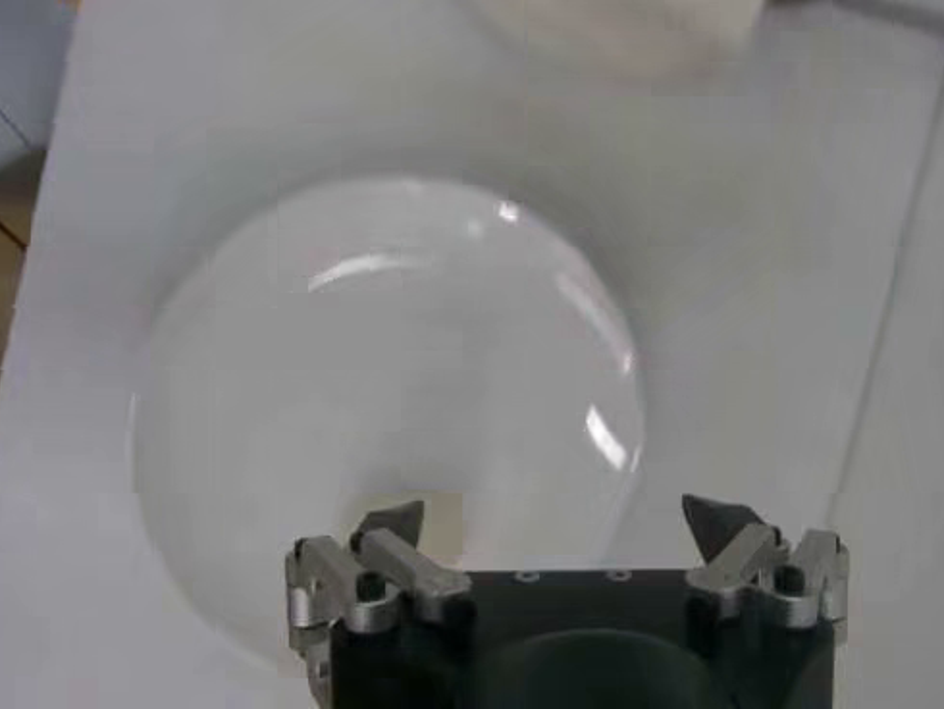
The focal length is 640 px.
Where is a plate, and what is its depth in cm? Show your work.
Position in the image: (390, 365)
Edge pixels: (137, 474), (624, 322)
Size in the image = √((624 - 137)² + (474 - 322)²) = 510 px
Actual size ≈ 30.6 cm
Depth = focal length × actual size / size in the image = 640 × 30.6 / 510 = 38.4 cm
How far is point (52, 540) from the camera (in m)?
0.35
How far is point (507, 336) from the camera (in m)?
0.42
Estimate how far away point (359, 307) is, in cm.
38.6
